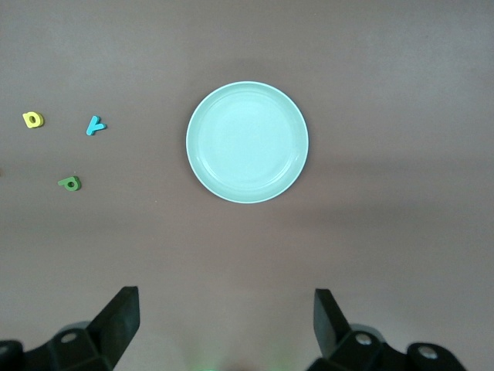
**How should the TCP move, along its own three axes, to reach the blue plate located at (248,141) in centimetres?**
right: 1.3, up: 9.6, forward: 35.1

